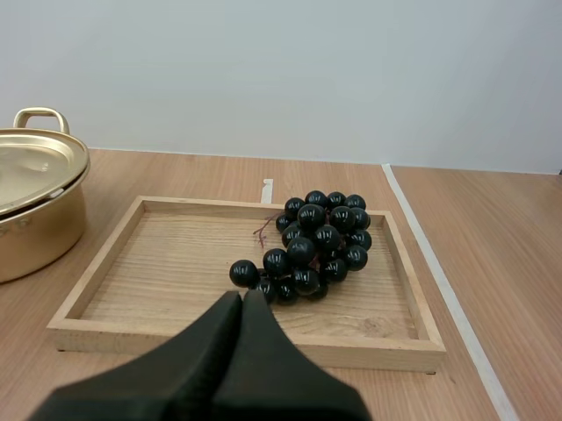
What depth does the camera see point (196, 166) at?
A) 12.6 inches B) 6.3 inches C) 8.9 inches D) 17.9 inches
D) 17.9 inches
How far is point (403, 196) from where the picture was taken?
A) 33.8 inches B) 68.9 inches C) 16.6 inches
C) 16.6 inches
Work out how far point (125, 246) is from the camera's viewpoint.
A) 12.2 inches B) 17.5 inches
A) 12.2 inches
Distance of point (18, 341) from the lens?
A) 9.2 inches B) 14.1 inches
A) 9.2 inches
